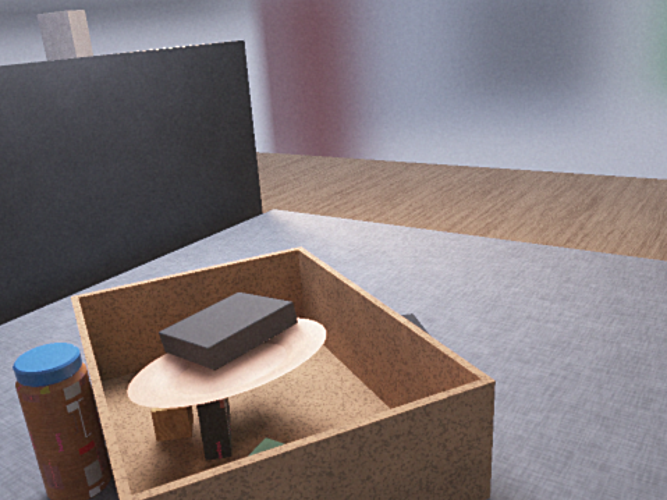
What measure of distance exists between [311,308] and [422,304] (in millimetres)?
189

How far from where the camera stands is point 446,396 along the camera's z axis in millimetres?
497

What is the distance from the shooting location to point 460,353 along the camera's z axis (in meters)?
0.80

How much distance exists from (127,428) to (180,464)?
0.10m

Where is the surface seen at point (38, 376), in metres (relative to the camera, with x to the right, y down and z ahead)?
(-0.250, 0.108, 0.521)

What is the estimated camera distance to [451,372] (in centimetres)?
55.7

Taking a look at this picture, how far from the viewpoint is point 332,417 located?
0.68 m

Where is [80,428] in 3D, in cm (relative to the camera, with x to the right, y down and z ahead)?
(-22.7, 16.0, 54.8)

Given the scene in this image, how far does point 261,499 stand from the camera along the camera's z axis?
44.3 cm

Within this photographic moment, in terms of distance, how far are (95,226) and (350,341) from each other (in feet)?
2.01

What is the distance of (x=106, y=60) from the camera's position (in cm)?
111.2

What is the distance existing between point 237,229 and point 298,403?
70.7cm

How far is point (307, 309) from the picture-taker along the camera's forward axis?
33.99 inches

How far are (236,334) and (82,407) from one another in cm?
15.3

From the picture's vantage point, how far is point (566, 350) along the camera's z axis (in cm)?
79.2

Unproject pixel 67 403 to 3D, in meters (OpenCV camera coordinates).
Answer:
(-0.232, 0.134, 0.535)

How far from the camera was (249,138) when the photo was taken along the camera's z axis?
4.760 feet
